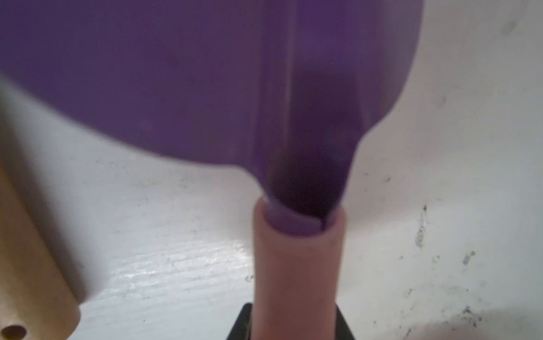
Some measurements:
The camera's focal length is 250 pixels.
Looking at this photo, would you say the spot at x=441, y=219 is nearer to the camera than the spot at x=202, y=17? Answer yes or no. no
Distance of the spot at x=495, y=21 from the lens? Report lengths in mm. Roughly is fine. 91mm
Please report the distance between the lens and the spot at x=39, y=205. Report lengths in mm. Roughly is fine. 100mm
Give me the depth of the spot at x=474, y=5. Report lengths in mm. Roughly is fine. 89mm
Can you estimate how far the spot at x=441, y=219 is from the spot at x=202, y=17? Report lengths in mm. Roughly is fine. 127mm
